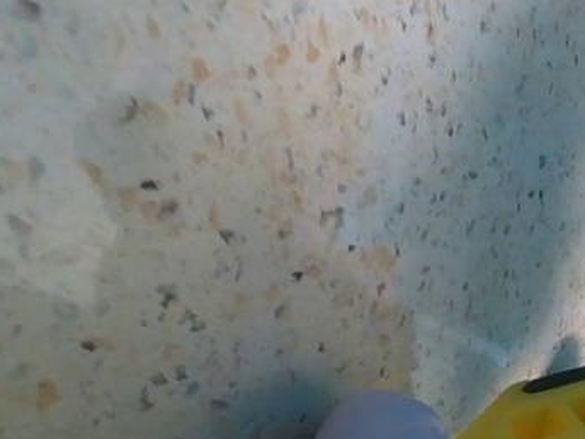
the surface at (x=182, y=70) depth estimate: 3.1 in
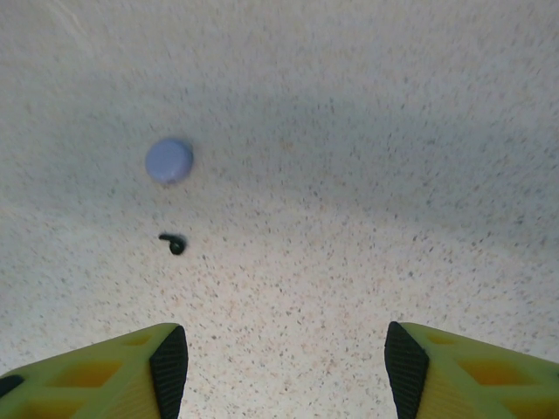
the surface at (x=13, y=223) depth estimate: 15.2 in
